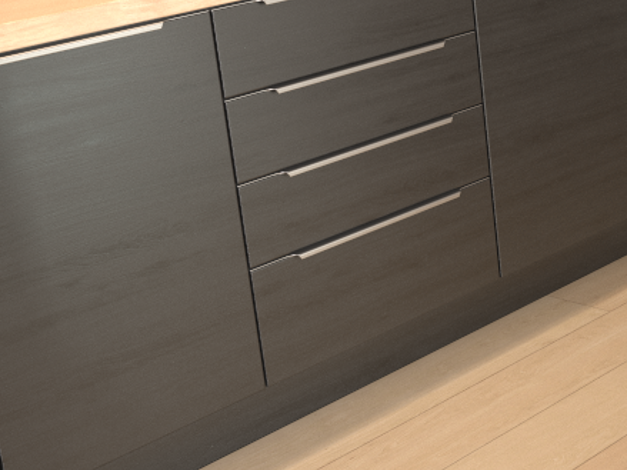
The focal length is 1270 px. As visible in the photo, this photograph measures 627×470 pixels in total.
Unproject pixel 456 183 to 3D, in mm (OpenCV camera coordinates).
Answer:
(288, -103, 2539)

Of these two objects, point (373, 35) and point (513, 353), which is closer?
point (373, 35)

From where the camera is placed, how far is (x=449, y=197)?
2.51m

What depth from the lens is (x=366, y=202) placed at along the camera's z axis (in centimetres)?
239

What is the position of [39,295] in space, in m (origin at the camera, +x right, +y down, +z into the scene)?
(-0.42, 0.09, 2.00)

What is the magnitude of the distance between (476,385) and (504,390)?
0.06m

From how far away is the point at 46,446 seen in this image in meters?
2.05

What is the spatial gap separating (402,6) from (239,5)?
376mm

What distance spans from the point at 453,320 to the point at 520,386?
0.28m

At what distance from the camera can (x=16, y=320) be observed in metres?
1.98

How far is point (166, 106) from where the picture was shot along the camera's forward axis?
208 cm

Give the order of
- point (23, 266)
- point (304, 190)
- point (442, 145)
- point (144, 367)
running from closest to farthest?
point (23, 266) < point (144, 367) < point (304, 190) < point (442, 145)

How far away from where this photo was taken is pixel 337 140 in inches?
91.5

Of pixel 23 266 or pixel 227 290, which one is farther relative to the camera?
pixel 227 290

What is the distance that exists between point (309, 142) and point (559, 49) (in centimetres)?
70

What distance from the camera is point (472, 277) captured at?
261 cm

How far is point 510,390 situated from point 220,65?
0.84 metres

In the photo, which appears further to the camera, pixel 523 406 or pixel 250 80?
pixel 523 406

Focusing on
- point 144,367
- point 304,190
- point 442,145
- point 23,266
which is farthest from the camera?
point 442,145

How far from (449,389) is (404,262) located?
0.85ft

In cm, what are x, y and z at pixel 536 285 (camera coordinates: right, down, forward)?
(50, 11, 282)

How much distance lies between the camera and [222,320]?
7.30 ft

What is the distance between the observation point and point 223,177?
2176 mm
